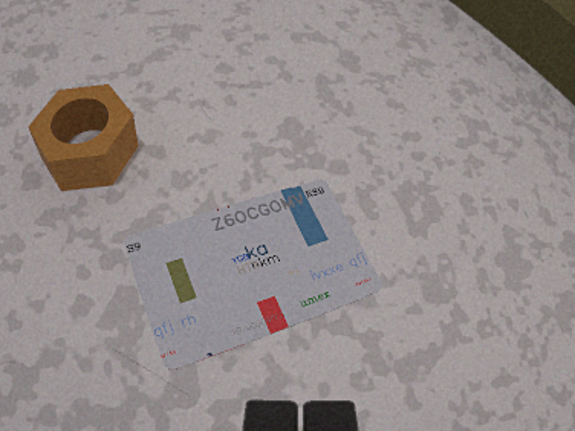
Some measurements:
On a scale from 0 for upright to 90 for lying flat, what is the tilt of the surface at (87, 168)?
0 deg.
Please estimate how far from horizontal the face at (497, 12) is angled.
90 deg.
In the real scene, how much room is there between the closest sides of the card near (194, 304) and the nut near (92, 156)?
25 mm.
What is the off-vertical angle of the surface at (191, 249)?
90 deg.
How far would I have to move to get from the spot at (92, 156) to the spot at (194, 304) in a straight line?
67 mm.
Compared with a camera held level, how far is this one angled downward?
58 deg.
